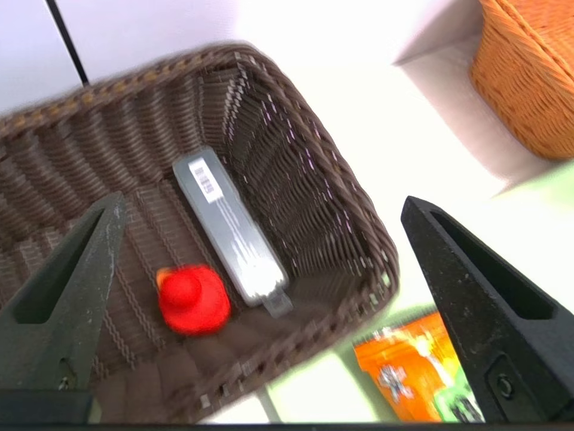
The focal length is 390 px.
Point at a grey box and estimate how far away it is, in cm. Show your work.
Position in the image: (234, 232)
Edges: (214, 247), (255, 223)
Span in pixels = √((255 − 214)² + (247 − 223)²) = 48 px
Actual span ≈ 3.6 cm
Distance from the camera = focal length × actual span / span in pixels = 390 × 3.6 / 48 = 29.2 cm
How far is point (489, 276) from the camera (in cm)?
9.0
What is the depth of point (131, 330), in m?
0.28
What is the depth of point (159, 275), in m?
0.29
